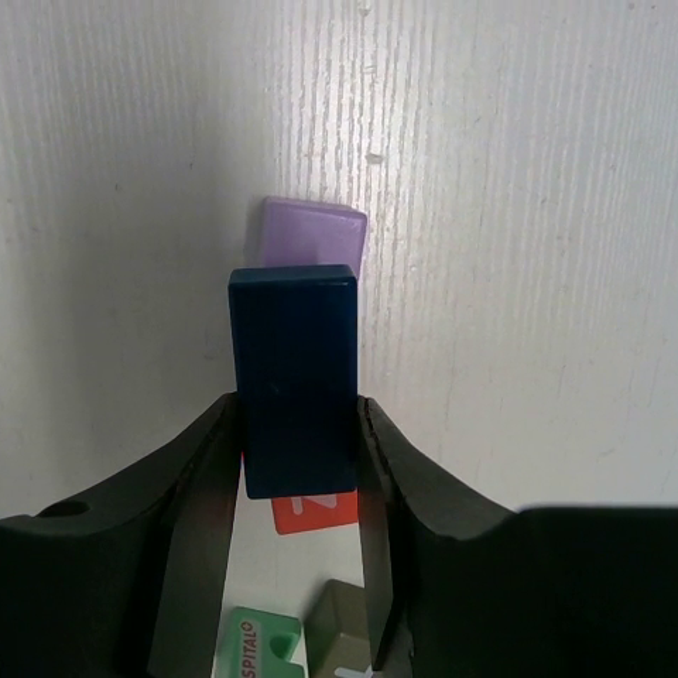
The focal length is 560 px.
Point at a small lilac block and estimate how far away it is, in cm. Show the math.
Pixel: (302, 233)
Endpoints: (262, 231), (363, 241)
Size in the image = sqrt((363 - 262)**2 + (241 - 231)**2) = 101 px
Physical size ~ 3.0 cm
Depth = focal length * physical size / size in the image = 560 * 3.0 / 101 = 16.6 cm
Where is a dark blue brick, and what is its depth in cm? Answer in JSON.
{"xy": [293, 317], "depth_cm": 13.0}
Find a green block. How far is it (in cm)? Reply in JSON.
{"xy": [259, 639], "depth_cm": 22.4}
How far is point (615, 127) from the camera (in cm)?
19.1
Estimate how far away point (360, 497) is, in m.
0.14
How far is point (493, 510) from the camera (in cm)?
7.6
